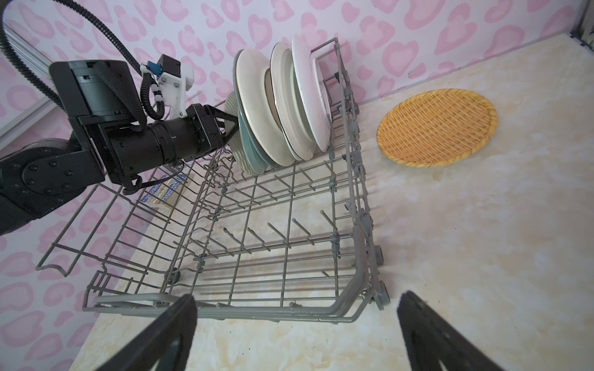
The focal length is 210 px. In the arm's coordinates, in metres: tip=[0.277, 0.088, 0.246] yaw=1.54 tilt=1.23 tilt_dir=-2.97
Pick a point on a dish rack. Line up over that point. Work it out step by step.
Dish rack: at (263, 244)
Where the gripper would land: (388, 350)
Offset right in the image ≈ -0.168 m
Offset up in the image ≈ 0.150 m
Image right, in the arm's axes = (cos(yaw), sin(yaw)) = (cos(1.54), sin(1.54)) = (0.031, 1.000)
Image up, in the arm's axes = (-sin(yaw), cos(yaw)) = (-1.000, 0.031)
Move = offset right · image right + offset up · image up = -0.168 · (0.031, 1.000) + 0.150 · (-1.000, 0.031) = (-0.155, -0.163) m
Target = tip + move = (0.277, 0.088) + (-0.155, -0.163) = (0.122, -0.075) m
Distance to move = √((-0.155)² + (-0.163)²) = 0.225 m
Already lined up (within 0.02 m)? 0.225 ≥ 0.02, so no
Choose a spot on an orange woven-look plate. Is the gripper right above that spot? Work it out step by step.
Orange woven-look plate: at (436, 129)
Where the gripper would land: (388, 350)
Offset right in the image ≈ 0.171 m
Offset up in the image ≈ 0.295 m
Image right, in the arm's axes = (cos(yaw), sin(yaw)) = (cos(1.54), sin(1.54)) = (0.031, 1.000)
Image up, in the arm's axes = (-sin(yaw), cos(yaw)) = (-1.000, 0.031)
Move = offset right · image right + offset up · image up = 0.171 · (0.031, 1.000) + 0.295 · (-1.000, 0.031) = (-0.290, 0.180) m
Target = tip + move = (0.277, 0.088) + (-0.290, 0.180) = (-0.013, 0.268) m
Distance to move = √((-0.290)² + 0.180²) = 0.341 m
Lined up (within 0.02 m)? 0.341 ≥ 0.02, so no
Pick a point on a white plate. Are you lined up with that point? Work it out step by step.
White plate: at (302, 56)
Where the gripper would land: (388, 350)
Offset right in the image ≈ 0.005 m (measured in the arm's xy plane; from this camera angle, the point appears left of the landing spot)
Offset up in the image ≈ 0.330 m
Image right, in the arm's axes = (cos(yaw), sin(yaw)) = (cos(1.54), sin(1.54)) = (0.031, 1.000)
Image up, in the arm's axes = (-sin(yaw), cos(yaw)) = (-1.000, 0.031)
Move = offset right · image right + offset up · image up = 0.005 · (0.031, 1.000) + 0.330 · (-1.000, 0.031) = (-0.330, 0.015) m
Target = tip + move = (0.277, 0.088) + (-0.330, 0.015) = (-0.053, 0.103) m
Distance to move = √((-0.330)² + 0.015²) = 0.330 m
Lined up (within 0.02 m)? 0.330 ≥ 0.02, so no
